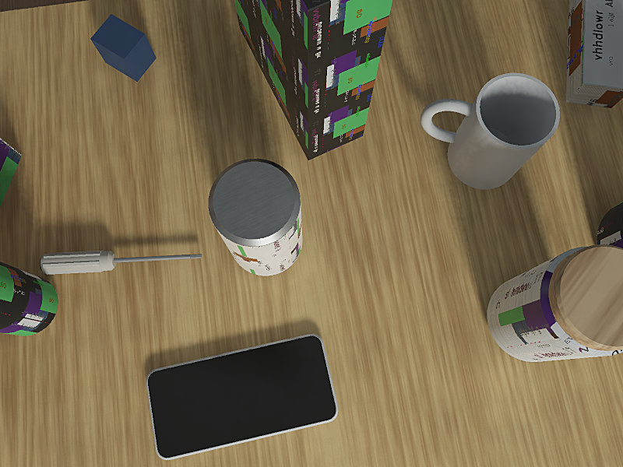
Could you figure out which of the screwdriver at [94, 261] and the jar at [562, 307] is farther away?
the screwdriver
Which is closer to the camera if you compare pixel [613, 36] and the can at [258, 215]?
the can at [258, 215]
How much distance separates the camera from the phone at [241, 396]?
472 millimeters
